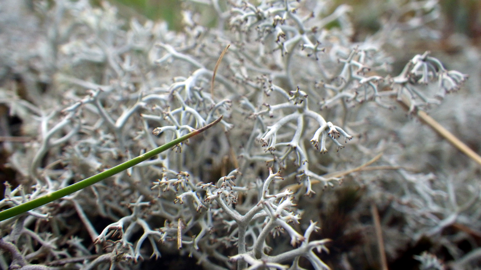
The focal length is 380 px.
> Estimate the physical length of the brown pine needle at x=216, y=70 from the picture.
1.2 cm
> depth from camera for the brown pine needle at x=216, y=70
8.3 cm
